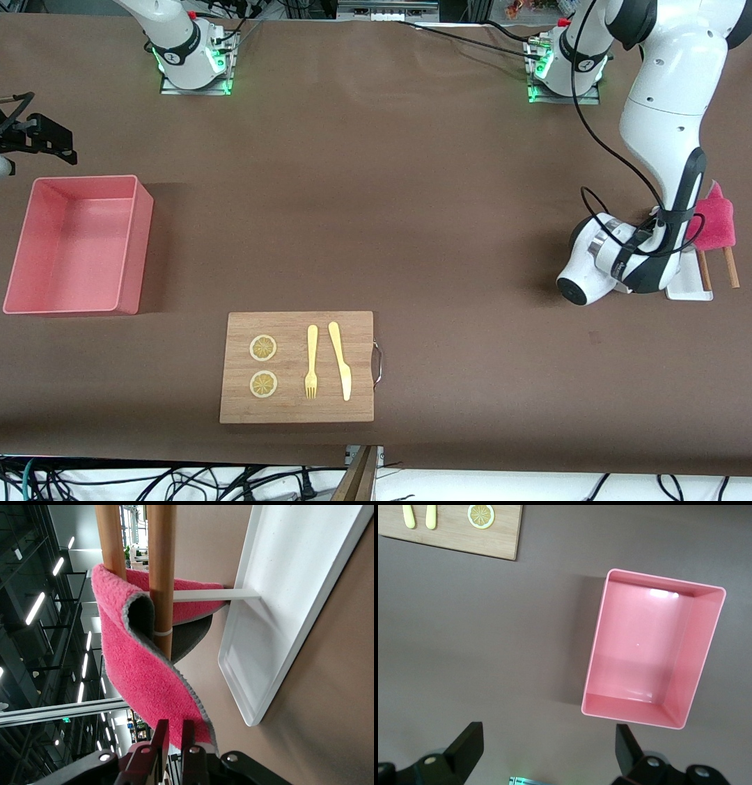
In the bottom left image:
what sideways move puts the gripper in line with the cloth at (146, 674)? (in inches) Looks like 0.8 inches left.
